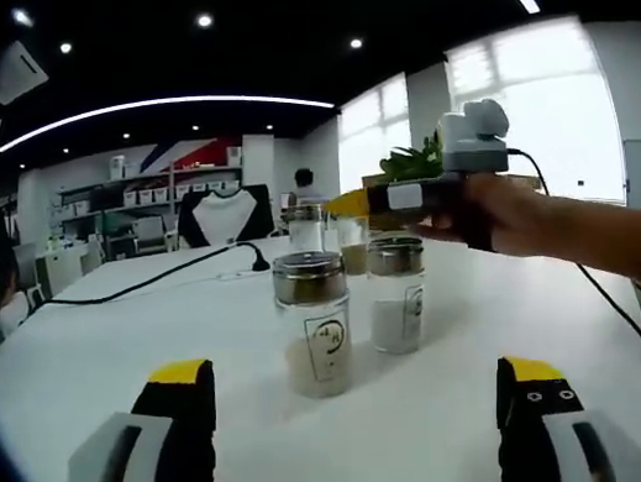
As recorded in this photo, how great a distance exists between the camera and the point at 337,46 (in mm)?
2642

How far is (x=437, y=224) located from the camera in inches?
8.74

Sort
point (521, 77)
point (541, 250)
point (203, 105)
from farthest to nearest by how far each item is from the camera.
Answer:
1. point (203, 105)
2. point (521, 77)
3. point (541, 250)

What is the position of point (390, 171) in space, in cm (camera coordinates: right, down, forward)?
(27.0, -27.6, 96.7)

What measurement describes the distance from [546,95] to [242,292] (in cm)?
260.9

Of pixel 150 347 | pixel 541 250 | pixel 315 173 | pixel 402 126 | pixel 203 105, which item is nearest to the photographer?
pixel 541 250

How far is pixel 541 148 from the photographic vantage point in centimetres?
151.2

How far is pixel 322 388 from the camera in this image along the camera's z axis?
14.4cm

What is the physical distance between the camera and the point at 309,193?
280.8cm

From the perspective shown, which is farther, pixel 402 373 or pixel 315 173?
pixel 315 173

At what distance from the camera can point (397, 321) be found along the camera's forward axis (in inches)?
7.19

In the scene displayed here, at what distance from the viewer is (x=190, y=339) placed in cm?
23.2

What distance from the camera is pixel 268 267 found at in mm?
514

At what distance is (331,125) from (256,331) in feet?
15.660

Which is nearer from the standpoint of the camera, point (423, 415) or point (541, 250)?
point (423, 415)

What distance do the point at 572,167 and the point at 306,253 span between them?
2383 mm

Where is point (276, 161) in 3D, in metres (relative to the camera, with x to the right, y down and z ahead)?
(-0.982, -1.696, 5.347)

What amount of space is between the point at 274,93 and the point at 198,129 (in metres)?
1.909

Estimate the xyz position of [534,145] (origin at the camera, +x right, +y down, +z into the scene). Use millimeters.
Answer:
(1809, -871, 1570)

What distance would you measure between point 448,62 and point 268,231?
2750mm

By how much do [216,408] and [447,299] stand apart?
271 millimetres

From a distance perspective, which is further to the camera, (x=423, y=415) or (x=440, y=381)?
(x=440, y=381)

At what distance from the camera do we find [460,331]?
0.666 feet
